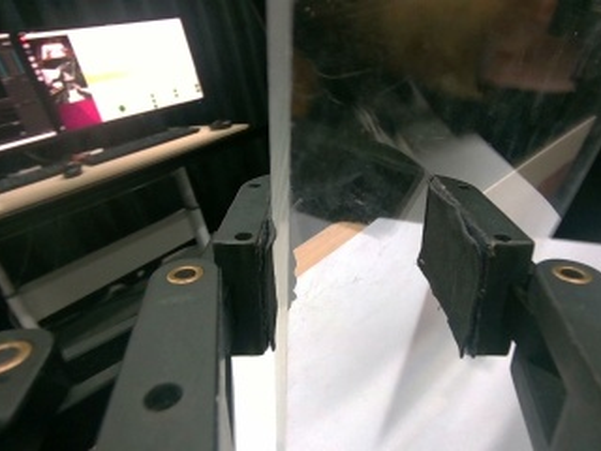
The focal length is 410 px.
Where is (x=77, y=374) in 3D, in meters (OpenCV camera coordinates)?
(-0.039, 0.026, 0.073)

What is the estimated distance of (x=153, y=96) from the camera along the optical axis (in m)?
1.706

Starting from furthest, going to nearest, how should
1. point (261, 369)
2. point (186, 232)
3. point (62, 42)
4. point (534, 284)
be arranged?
1. point (186, 232)
2. point (62, 42)
3. point (261, 369)
4. point (534, 284)

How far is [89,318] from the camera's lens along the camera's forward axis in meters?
1.985

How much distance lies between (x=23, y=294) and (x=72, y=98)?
725mm

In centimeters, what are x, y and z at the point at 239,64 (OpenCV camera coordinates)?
(-31.2, -83.1, 212.2)

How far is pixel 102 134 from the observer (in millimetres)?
1636

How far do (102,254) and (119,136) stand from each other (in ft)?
1.579

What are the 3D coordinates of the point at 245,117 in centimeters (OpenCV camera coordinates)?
(-29.3, -57.9, 220.1)

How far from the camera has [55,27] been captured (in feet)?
4.785

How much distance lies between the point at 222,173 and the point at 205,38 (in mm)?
799

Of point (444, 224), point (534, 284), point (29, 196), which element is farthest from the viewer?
point (29, 196)

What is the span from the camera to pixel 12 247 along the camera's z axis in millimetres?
1725

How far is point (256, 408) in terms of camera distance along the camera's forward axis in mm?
374

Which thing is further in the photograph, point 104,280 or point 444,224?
point 104,280

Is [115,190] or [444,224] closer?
[444,224]

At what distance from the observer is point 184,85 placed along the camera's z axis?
1781 mm

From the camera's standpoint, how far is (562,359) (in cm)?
5.8

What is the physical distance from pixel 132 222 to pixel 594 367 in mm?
2148

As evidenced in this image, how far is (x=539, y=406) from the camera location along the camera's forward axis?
6.9 centimetres

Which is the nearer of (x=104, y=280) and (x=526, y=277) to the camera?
(x=526, y=277)

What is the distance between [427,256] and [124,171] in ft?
4.034

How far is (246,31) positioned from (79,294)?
1.480m
